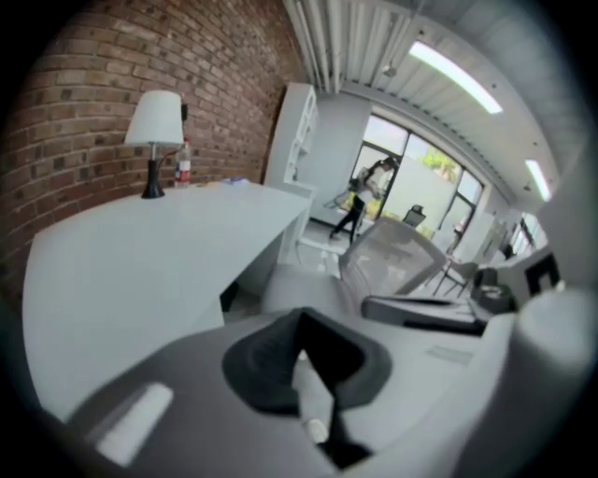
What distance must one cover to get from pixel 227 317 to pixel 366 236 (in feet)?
3.169

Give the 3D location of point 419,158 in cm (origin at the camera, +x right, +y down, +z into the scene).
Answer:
(253.0, -174.7, 222.5)

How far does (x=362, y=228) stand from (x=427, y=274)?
2661 mm

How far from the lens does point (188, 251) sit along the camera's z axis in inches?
9.03

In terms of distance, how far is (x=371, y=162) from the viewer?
250.1 centimetres

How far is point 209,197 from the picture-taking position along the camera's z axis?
50.3 centimetres

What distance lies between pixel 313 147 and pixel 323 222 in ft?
4.845

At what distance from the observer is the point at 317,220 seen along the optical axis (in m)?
2.889

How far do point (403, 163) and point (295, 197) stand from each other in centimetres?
290.7

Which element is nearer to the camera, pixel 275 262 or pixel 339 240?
pixel 275 262

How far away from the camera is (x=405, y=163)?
7.664ft

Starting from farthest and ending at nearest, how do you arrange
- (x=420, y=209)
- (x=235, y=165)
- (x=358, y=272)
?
(x=420, y=209) → (x=235, y=165) → (x=358, y=272)

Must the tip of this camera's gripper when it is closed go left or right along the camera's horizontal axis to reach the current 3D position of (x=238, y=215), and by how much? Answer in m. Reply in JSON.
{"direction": "left", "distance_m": 0.208}

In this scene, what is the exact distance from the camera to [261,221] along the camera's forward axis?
432 mm

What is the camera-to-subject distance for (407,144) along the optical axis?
7.047 feet

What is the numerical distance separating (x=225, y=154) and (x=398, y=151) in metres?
3.170

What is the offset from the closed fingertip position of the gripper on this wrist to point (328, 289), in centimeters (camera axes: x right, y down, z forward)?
(13.8, 21.0, 59.6)

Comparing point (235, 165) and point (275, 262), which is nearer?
point (275, 262)

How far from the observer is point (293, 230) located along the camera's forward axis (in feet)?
3.451

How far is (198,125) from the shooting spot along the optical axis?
0.574 m

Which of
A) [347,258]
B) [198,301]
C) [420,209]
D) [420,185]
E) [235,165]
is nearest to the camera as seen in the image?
[198,301]

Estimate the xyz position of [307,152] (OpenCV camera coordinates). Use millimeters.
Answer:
(124, -1476, 2154)

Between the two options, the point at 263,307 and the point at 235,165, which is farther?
the point at 235,165

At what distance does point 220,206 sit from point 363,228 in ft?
9.291

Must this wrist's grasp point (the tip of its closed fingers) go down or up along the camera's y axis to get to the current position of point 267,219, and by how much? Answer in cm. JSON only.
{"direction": "up", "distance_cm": 12.1}

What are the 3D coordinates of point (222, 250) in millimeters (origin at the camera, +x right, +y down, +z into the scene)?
(-158, 22, 265)

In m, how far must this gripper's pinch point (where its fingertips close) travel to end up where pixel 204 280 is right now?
0.180
